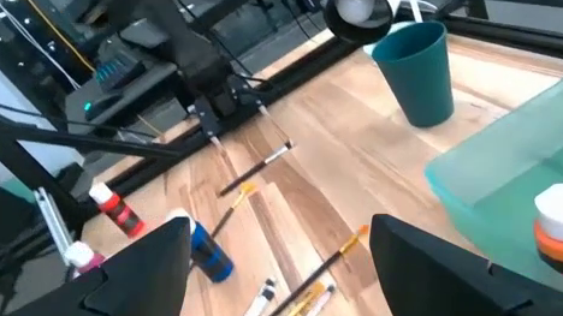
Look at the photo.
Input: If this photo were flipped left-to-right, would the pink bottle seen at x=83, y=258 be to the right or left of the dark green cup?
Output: right
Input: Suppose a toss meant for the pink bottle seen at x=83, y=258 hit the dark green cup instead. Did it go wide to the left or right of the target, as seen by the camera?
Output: right
